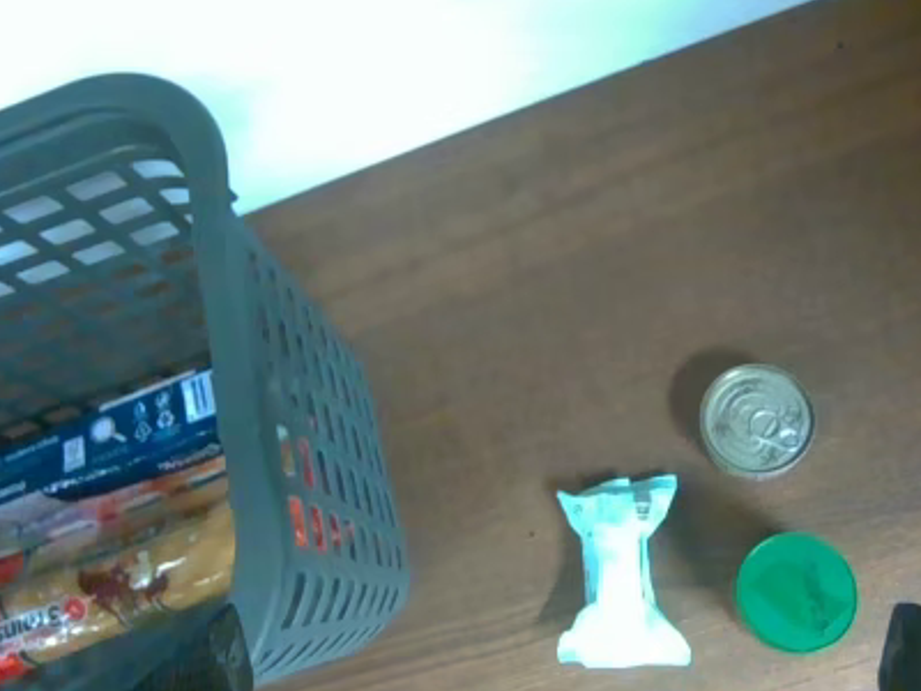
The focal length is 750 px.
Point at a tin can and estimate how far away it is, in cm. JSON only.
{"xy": [756, 418], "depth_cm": 49.8}
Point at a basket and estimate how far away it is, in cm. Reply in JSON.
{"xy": [61, 275], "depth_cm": 43.8}
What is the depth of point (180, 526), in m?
0.50
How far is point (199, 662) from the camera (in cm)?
8.3
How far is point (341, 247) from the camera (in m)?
0.63
